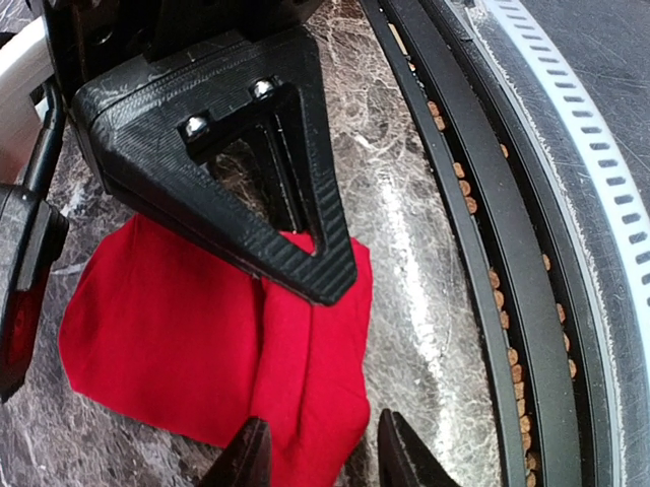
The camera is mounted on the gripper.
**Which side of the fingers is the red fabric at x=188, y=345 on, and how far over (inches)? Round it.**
From here, 2 in left.

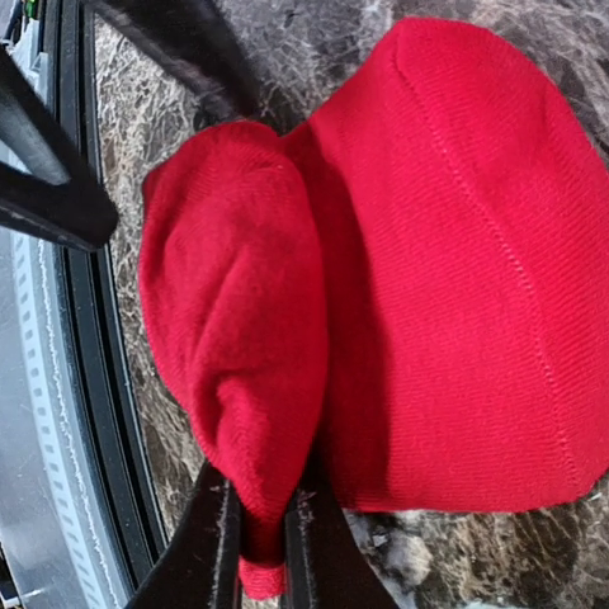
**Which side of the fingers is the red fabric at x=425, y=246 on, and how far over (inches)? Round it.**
From here, 1 in right.

